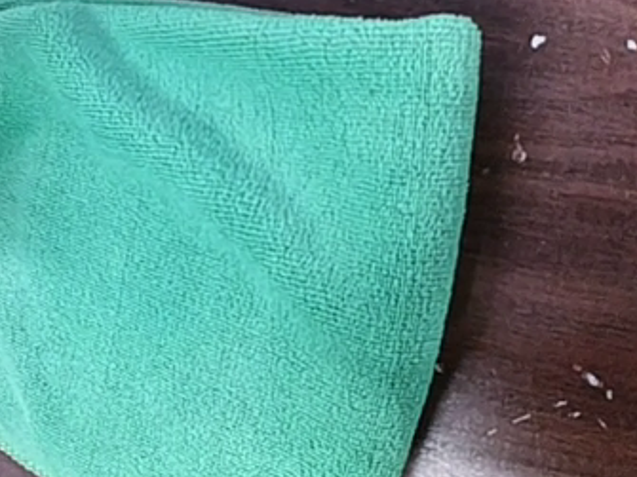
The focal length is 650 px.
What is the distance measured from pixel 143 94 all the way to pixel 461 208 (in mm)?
86

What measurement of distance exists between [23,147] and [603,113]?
15.9cm

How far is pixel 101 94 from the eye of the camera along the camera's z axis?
16.3 cm

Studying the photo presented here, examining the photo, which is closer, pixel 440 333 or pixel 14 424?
pixel 440 333

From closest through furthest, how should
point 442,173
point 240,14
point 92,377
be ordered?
point 442,173
point 240,14
point 92,377

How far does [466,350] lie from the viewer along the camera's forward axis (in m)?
0.143

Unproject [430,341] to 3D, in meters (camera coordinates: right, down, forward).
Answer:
(0.024, 0.022, 0.137)

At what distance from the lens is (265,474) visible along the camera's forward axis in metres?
0.154

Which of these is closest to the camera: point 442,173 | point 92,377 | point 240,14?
point 442,173

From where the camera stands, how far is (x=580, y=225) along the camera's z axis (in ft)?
0.433

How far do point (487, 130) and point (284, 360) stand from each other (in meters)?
0.070

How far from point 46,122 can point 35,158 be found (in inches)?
0.48

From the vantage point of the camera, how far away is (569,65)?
0.433 ft

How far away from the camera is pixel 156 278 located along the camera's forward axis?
165mm

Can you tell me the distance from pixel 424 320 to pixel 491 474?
0.137 feet

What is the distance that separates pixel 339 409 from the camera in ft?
0.474

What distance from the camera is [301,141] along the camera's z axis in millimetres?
141

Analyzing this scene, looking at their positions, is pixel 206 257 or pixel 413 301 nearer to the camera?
pixel 413 301

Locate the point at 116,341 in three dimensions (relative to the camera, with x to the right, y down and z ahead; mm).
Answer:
(-55, 29, 172)

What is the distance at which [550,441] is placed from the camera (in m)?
0.135

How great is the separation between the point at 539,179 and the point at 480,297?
2.9cm

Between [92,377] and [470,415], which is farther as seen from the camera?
[92,377]

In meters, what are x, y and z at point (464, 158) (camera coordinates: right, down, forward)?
(0.029, -0.016, 0.127)
